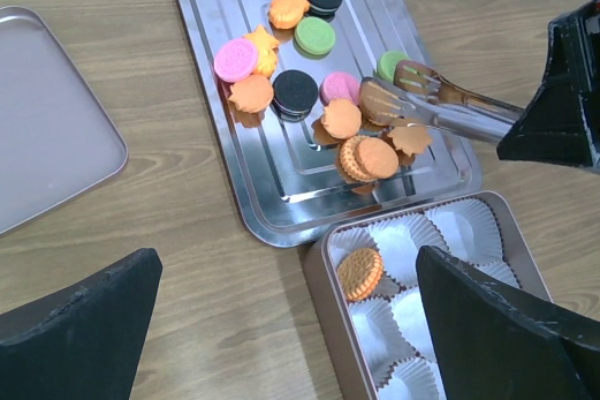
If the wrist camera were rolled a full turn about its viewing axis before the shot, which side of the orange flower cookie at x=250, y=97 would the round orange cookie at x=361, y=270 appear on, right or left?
right
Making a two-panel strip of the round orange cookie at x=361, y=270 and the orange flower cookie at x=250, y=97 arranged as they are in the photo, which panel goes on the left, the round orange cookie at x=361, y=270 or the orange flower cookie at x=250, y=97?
the orange flower cookie
